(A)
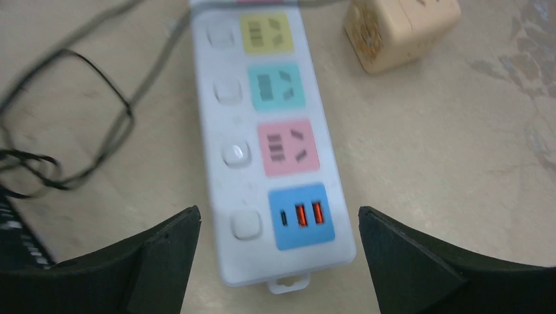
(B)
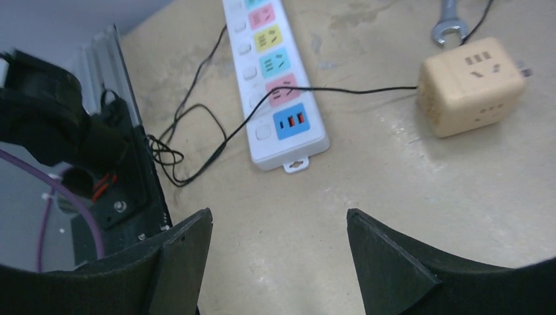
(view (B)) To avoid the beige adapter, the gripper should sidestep left.
